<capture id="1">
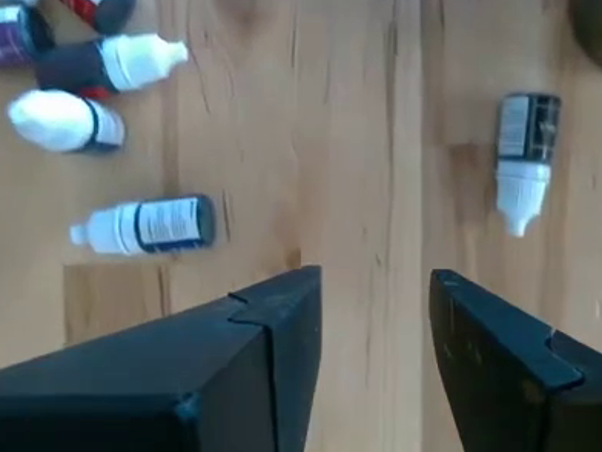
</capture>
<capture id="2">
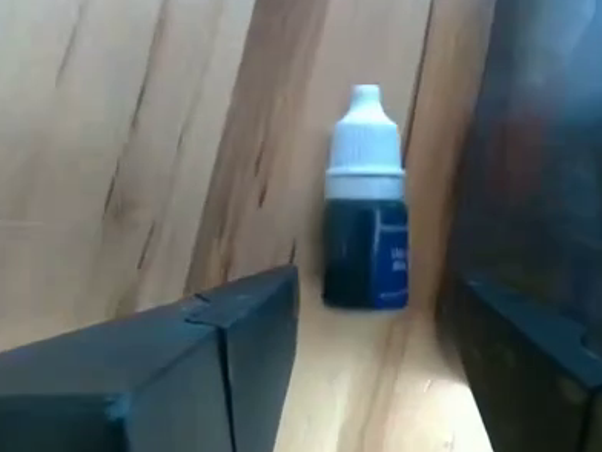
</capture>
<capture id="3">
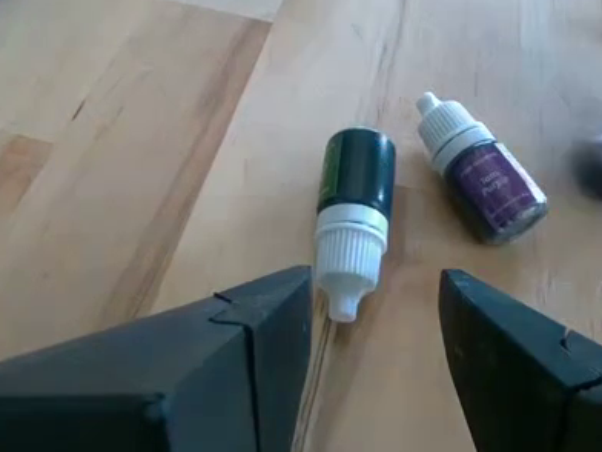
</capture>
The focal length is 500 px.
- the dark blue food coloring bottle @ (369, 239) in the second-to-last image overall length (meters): 0.050
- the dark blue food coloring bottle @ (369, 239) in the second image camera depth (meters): 0.106
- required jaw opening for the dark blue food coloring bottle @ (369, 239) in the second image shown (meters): 0.018
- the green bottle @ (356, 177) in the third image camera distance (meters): 0.126
